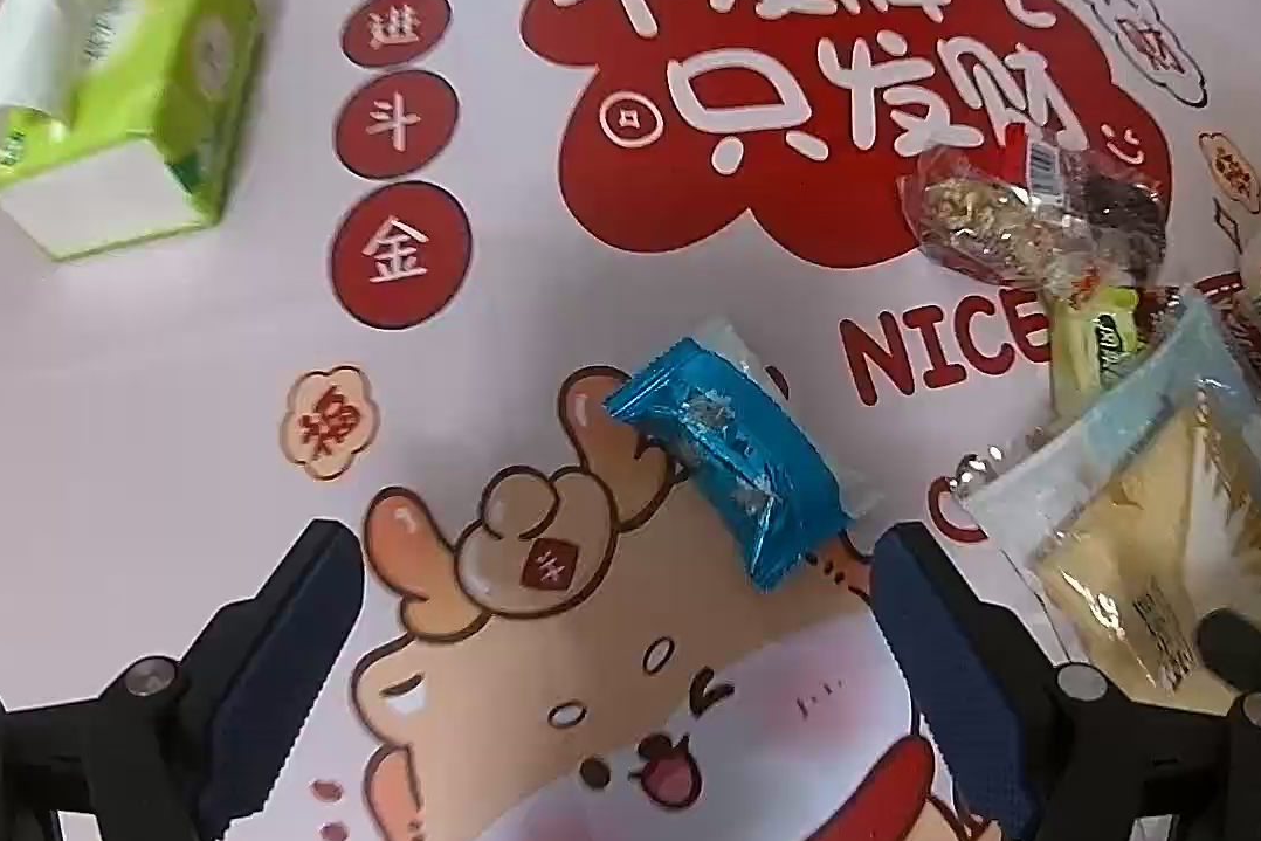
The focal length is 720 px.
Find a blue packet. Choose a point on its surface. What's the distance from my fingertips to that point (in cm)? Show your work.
Where the fingertips would meet: at (607, 527), depth ≈ 13.1 cm
Blue packet: at (730, 447), depth ≈ 20.2 cm
Ahead = object depth - fingertip depth = 20.2 - 13.1 = 7.1 cm
Right of the fingertips ≈ 3.5 cm
Down from the fingertips ≈ -0.4 cm
Distance = √(ahead² + right² + down²) = √(7.1² + 3.5² + (-0.4)²) = 7.9 cm
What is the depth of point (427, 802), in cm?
17.6
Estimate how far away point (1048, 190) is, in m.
0.269
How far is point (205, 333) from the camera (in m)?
0.243
